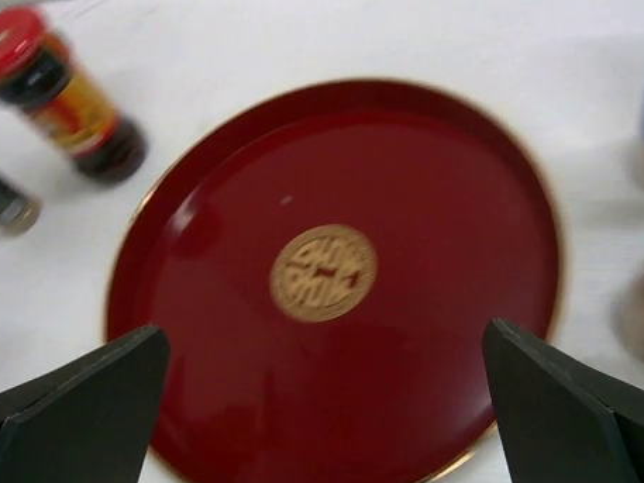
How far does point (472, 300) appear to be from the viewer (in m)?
0.326

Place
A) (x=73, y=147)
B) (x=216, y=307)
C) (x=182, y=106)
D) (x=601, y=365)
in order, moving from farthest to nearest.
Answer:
1. (x=182, y=106)
2. (x=73, y=147)
3. (x=216, y=307)
4. (x=601, y=365)

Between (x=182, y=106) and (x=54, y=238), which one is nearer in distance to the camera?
(x=54, y=238)

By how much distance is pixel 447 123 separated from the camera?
1.295 feet

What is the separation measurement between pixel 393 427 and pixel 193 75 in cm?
37.2

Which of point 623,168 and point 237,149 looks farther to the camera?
point 237,149

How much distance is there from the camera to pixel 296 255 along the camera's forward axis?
38.2cm

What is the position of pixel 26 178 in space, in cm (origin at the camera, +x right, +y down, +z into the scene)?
(-27.3, -5.8, 52.2)

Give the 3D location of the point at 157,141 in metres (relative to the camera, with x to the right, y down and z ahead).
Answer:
(-0.143, -0.087, 0.492)

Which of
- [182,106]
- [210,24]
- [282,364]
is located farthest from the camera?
[210,24]

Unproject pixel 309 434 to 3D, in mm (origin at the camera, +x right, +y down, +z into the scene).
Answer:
(-7, 112, 316)

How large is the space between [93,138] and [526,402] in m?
0.411

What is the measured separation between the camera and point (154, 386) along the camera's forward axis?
0.454ft

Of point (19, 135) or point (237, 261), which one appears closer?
point (237, 261)

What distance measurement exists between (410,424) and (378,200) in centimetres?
15.4

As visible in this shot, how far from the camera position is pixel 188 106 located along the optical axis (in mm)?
502

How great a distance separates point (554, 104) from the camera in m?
0.385

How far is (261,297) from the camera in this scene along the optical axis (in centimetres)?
37.4

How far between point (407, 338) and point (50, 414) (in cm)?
25.7

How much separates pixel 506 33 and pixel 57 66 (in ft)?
1.094

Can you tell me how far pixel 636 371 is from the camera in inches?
11.17

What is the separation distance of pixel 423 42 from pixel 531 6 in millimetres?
89

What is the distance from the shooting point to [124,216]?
1.503 feet
